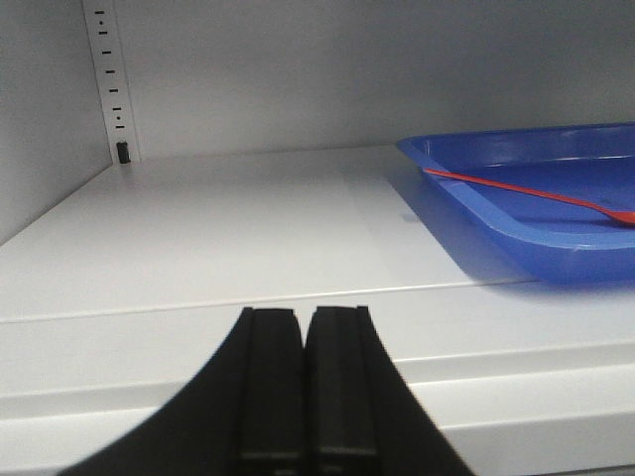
camera-to-pixel <578, 357> distance (millimeters): 192
pixel <597, 132> distance from lens (millimeters): 446
pixel <533, 384> camera range (millimeters): 180
range pixel <597, 132> to pixel <43, 150> (millimeters): 476
straight-line distance pixel <37, 194> to pixel <578, 357> (millimeters): 372
greater camera distance (pixel <440, 366>, pixel <37, 194>): pixel <37, 194>
